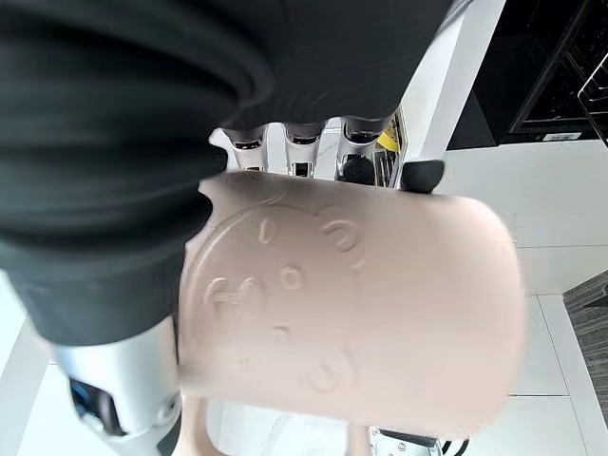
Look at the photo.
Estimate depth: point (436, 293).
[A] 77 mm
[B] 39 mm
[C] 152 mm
[A]

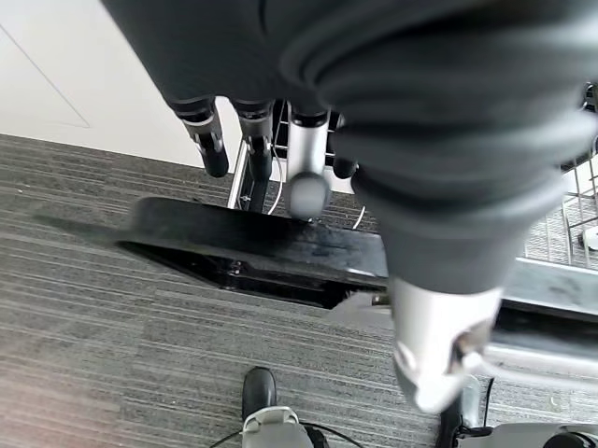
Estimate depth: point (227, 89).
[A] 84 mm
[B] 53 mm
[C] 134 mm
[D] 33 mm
[A]

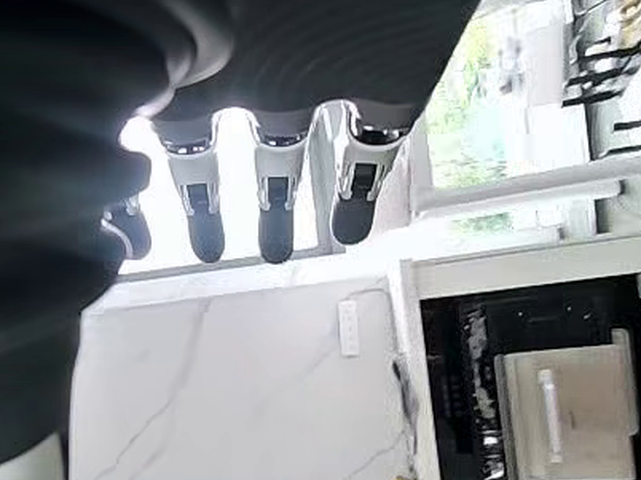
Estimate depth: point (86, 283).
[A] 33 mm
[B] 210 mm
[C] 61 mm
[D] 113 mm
[C]

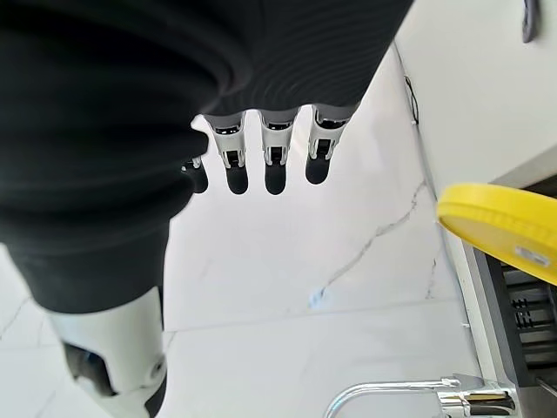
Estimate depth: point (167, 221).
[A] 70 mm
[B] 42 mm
[A]

